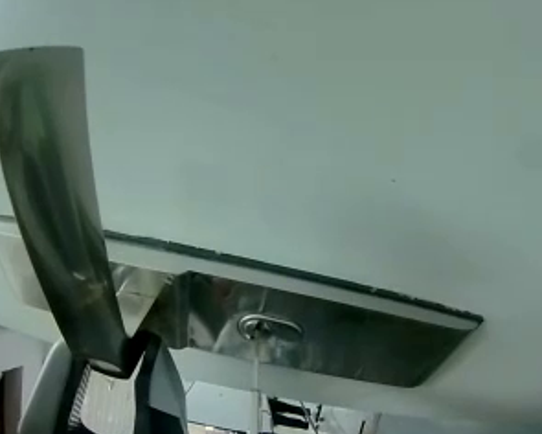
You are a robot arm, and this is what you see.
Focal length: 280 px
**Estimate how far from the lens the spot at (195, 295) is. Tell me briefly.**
Approximately 136 millimetres.

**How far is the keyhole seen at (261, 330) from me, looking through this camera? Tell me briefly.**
Close to 144 millimetres.

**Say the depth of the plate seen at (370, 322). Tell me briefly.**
Maybe 138 millimetres.

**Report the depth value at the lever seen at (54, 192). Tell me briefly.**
Depth: 80 millimetres.

